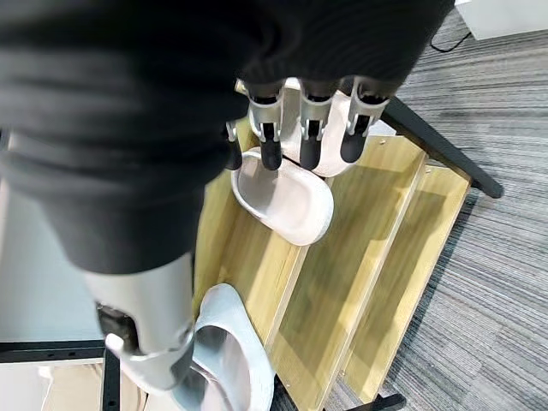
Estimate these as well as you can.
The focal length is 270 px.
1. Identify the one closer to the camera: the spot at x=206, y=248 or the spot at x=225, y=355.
spot at x=225, y=355
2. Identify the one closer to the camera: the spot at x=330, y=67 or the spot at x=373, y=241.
spot at x=330, y=67
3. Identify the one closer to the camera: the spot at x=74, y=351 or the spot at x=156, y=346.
spot at x=156, y=346
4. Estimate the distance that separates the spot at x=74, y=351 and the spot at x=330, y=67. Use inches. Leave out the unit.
22.6
